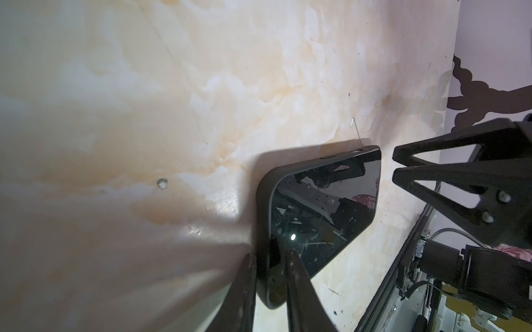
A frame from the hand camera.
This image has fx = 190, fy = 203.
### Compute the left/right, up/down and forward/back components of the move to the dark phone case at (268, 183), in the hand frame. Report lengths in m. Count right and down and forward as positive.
[0.001, -0.036, 0.016]

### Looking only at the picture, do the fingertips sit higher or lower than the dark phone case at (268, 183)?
lower

